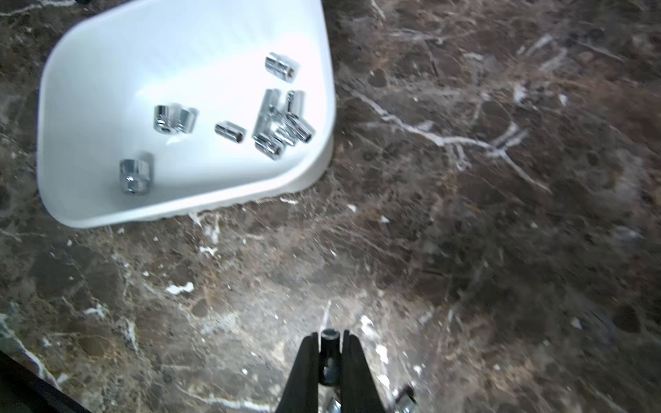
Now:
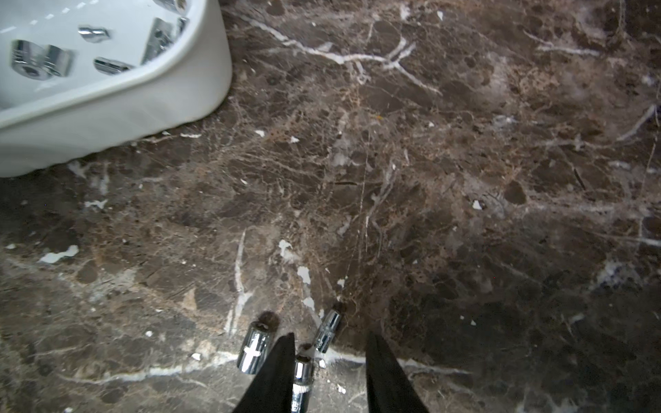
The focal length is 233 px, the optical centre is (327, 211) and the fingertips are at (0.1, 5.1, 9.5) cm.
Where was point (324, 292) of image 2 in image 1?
[399, 374]
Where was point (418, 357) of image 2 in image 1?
out of view
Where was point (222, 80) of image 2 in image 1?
[326, 161]
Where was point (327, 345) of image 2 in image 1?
out of view
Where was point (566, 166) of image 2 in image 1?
out of view
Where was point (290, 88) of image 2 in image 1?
[384, 166]
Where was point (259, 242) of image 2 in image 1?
[342, 313]
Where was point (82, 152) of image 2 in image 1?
[201, 209]
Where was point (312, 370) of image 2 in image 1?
out of view
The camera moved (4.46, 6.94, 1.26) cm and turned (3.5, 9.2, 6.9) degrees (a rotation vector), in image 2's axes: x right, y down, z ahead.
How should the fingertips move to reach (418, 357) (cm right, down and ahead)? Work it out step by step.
Same point in image 1: out of view, so can't triangulate
Depth by eye ≈ 16.1 cm
Right of the camera ≈ 6.3 cm
Down from the camera ≈ 9.4 cm
Offset = (right, down, depth) − fingertips = (6.3, 9.4, 16.1) − (0.1, 5.1, 9.5) = (6.2, 4.3, 6.6) cm
Between the fingers? no
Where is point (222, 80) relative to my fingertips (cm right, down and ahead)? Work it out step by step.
Same point in image 1: (326, 161)
Lens distortion: small
Without the rotation = (326, 161) rotated by (-3.5, -9.2, -6.9) degrees = (283, 178)
Shift in y = 178 − 80 = 98 px
Pixels from centre = 178 − 211 = -33 px
Depth = (focal length × move down − pixels from centre × move ahead) / shift = (233 × 6.94 − (-33) × 1.26) / 98 = (1617.02 − (-41.58)) / 98 = 1658.6 / 98 = 16.9 cm
Right of the camera ≈ -7.6 cm
Down from the camera ≈ -8.9 cm
Offset = (right, down, depth) − fingertips = (-7.6, -8.9, 16.9) − (0.1, 5.1, 9.5) = (-7.7, -14.0, 7.4) cm
Between the fingers? no
